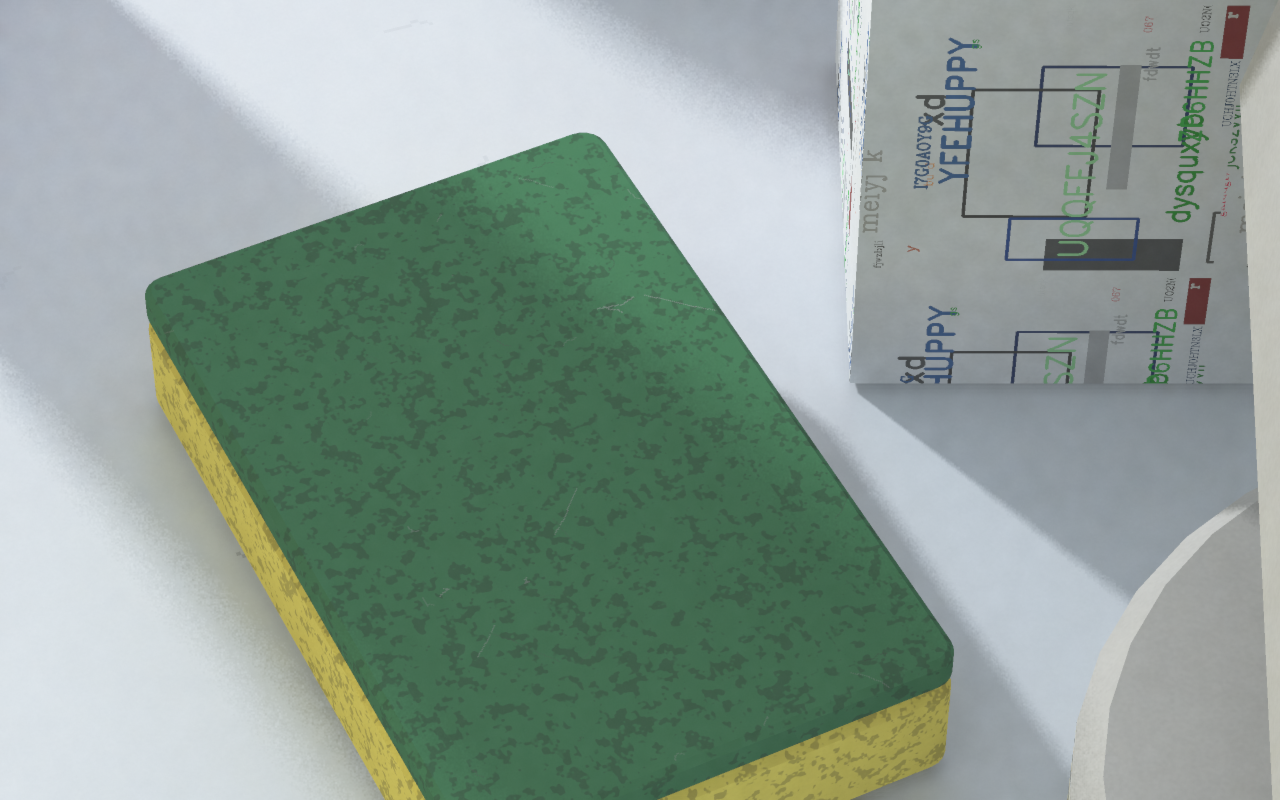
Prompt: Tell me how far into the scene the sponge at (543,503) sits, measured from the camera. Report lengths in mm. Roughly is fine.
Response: 624

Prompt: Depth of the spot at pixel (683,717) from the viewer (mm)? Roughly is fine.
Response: 599

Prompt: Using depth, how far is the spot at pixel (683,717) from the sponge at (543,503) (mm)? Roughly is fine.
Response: 42

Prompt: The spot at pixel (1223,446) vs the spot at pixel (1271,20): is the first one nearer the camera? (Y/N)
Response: N.

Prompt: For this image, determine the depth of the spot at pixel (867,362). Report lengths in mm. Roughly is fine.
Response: 667

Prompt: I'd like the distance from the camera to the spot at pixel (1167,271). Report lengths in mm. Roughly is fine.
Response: 653

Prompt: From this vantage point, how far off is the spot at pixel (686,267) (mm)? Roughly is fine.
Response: 654

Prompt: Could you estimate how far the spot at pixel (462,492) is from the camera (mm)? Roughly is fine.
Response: 625

